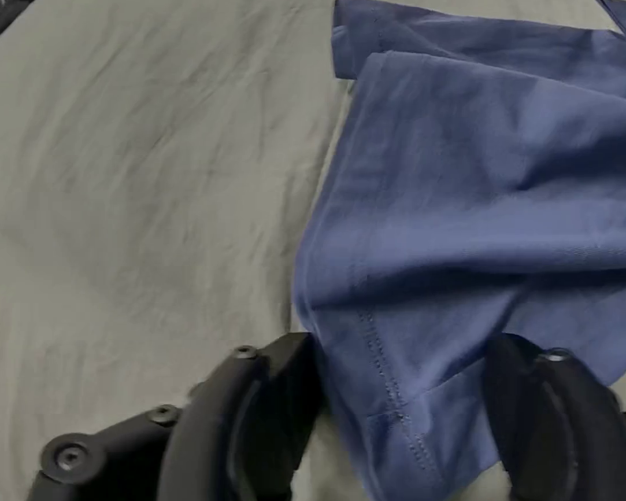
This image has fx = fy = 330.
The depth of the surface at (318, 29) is 17.3cm.
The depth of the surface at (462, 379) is 11.3cm.
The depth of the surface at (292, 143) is 14.5cm.
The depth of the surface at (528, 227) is 11.1cm.
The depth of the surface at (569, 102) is 10.5cm.
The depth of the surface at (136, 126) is 17.2cm.
